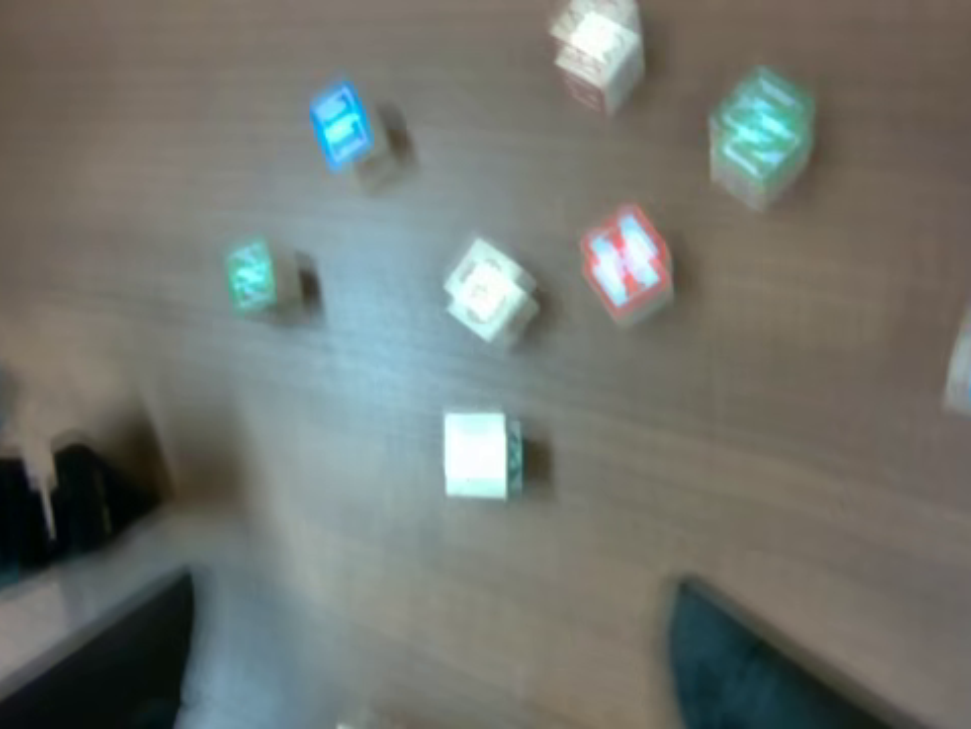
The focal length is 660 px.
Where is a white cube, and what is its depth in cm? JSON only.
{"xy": [482, 434], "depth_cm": 30.6}
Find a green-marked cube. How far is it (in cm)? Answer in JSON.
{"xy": [759, 122], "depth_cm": 27.6}
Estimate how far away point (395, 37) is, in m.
0.390
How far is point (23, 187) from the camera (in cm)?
50.7
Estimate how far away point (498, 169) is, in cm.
35.4
